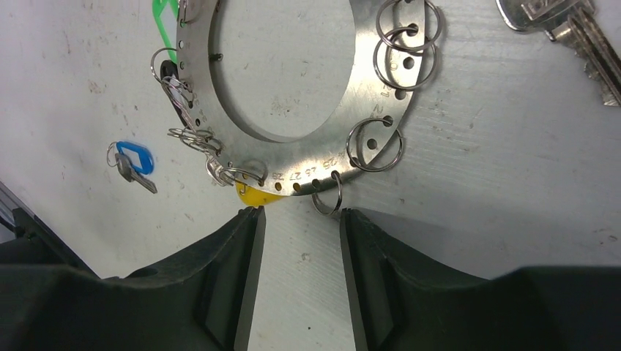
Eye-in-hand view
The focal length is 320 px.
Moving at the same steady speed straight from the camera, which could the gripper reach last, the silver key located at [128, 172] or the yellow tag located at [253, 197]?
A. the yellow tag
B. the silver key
B
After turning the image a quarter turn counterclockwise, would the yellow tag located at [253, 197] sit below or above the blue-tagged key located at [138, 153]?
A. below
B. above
B
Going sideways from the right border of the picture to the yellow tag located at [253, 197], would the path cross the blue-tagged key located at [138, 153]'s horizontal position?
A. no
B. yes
A
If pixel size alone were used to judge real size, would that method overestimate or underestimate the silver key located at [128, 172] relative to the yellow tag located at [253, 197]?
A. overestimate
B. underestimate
B
